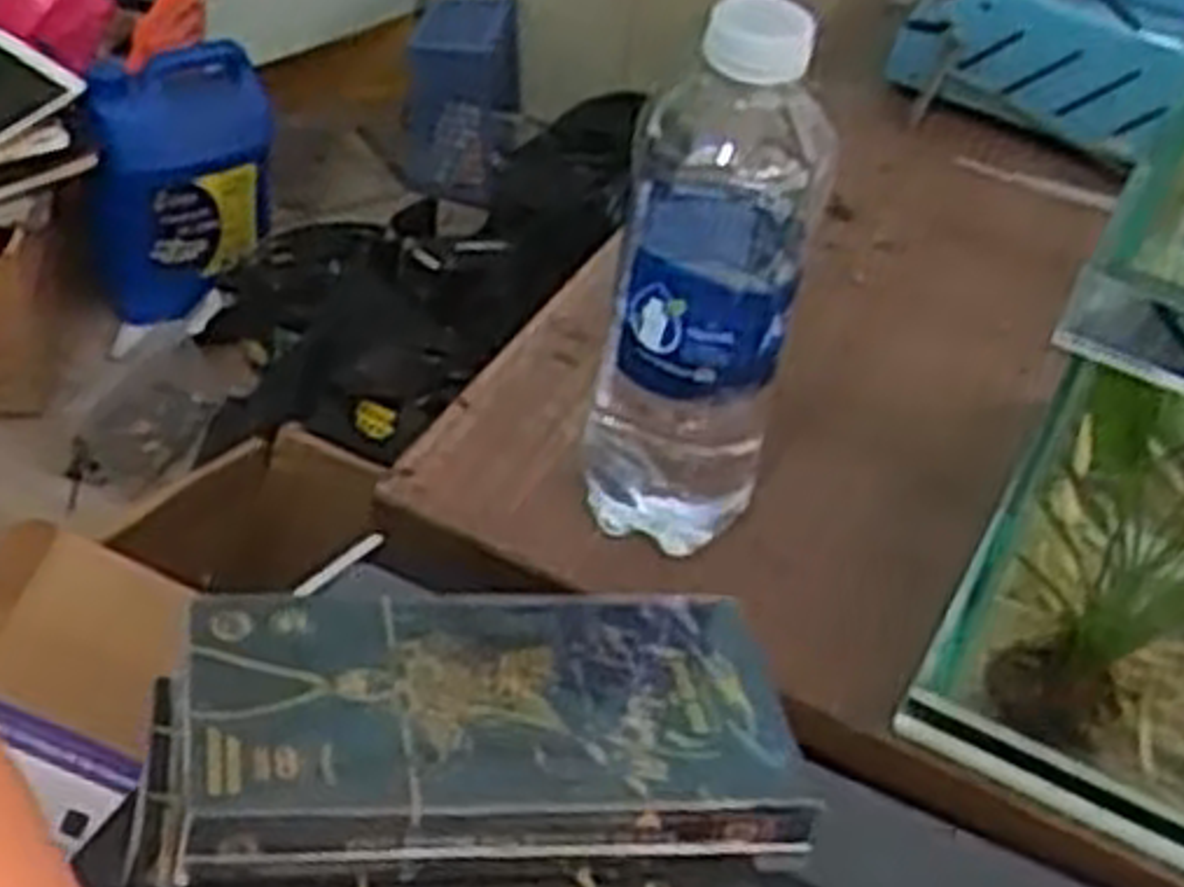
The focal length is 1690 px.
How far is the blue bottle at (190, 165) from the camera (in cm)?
179.5
